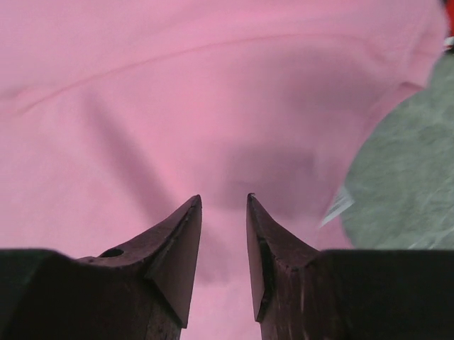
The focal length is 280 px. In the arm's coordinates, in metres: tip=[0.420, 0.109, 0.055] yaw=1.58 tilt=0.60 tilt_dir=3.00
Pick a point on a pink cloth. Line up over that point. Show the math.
Pink cloth: at (140, 105)
Going straight down, the gripper lands at: (219, 181)
Offset right in the image ≈ -0.046 m
Offset up in the image ≈ 0.049 m
Image right, in the arm's axes = (cos(yaw), sin(yaw)) = (cos(1.58), sin(1.58)) = (-0.009, 1.000)
Image up, in the arm's axes = (-sin(yaw), cos(yaw)) = (-1.000, -0.009)
Move = offset right × image right + offset up × image up = -0.046 × (-0.009, 1.000) + 0.049 × (-1.000, -0.009) = (-0.049, -0.046) m
Goal = tip + move = (0.420, 0.109) + (-0.049, -0.046) = (0.371, 0.063) m
Distance to move = √((-0.049)² + (-0.046)²) = 0.067 m
Lined up before the move (within 0.02 m)? 0.067 ≥ 0.02, so no
